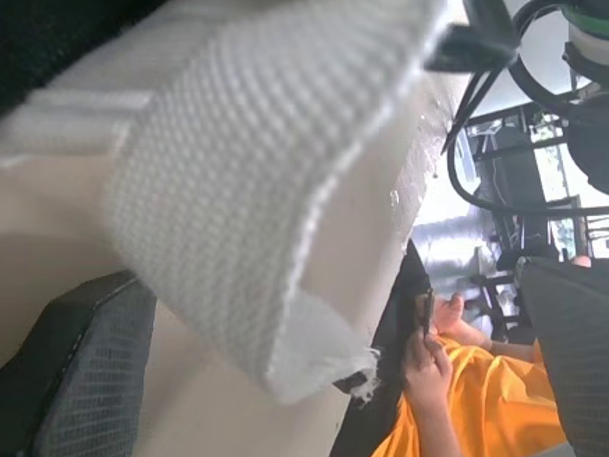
Prompt: Depth-wise, which is further back, pixel 544,340 or pixel 386,257? Format: JSON
Response: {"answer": "pixel 386,257"}

Prompt: Where along the depth axis is pixel 123,305, counting from the camera, in centimetres? No need to be exact. Format: JSON
Response: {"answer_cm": 8}

Prompt: what depth is pixel 126,378 at
Answer in centimetres. No need to be exact. Format: JSON
Response: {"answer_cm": 8}

Prompt: What's the camera depth reading for pixel 191,389, in centimetres? No need to be exact. Format: JSON
Response: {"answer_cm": 11}

Prompt: What depth would a depth sensor at the camera report for pixel 167,219, in centimetres? No need to be exact. Format: JSON
Response: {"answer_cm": 6}

Prompt: Find the distance between pixel 332,172 and the camera. Answer in centimetres. No need to be exact. Format: JSON
Response: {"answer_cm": 6}

Prompt: Determine the distance from pixel 332,172 to pixel 191,389. Answer in centimetres. No need to be exact. Format: JSON
Response: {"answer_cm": 7}

Prompt: Based on this photo, what's the distance between pixel 544,340 and pixel 167,219, in centimetres? No need to be exact. Format: JSON
Response: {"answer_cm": 7}

